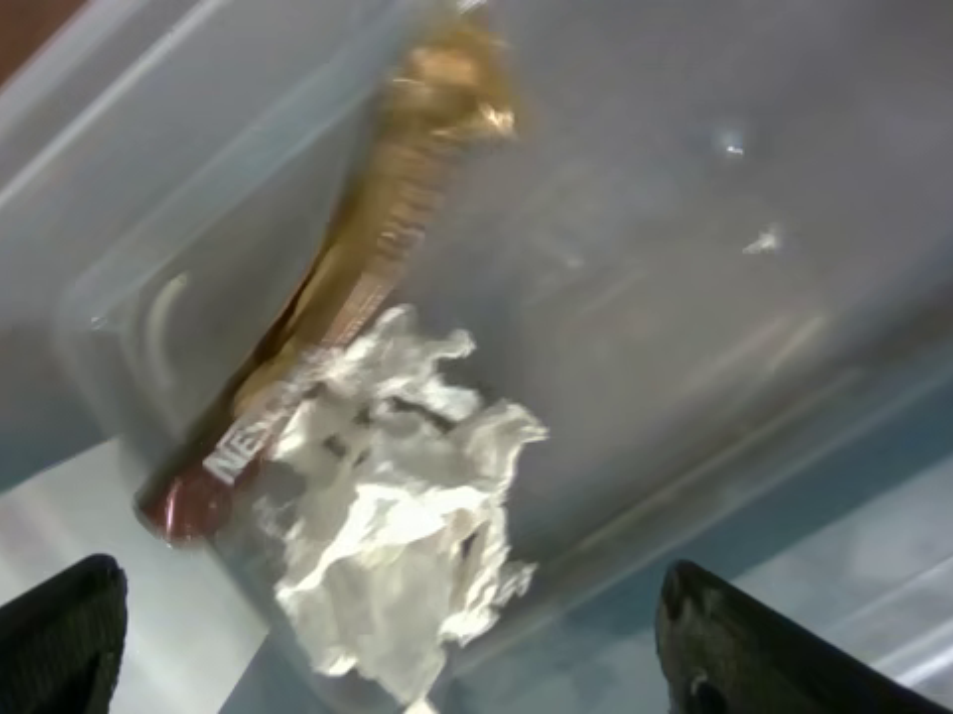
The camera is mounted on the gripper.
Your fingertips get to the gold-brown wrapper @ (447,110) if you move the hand 1 inch right, 2 inches up and 5 inches forward.
